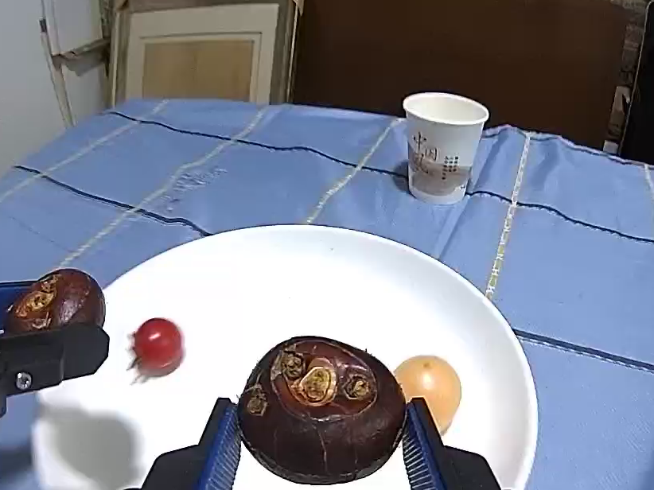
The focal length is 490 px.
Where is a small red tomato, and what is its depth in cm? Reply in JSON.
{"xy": [157, 344], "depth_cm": 26.0}
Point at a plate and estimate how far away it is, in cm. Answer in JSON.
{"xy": [289, 271], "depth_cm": 32.6}
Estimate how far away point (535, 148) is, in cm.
49.8
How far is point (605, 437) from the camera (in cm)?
23.7
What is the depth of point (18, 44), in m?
1.097
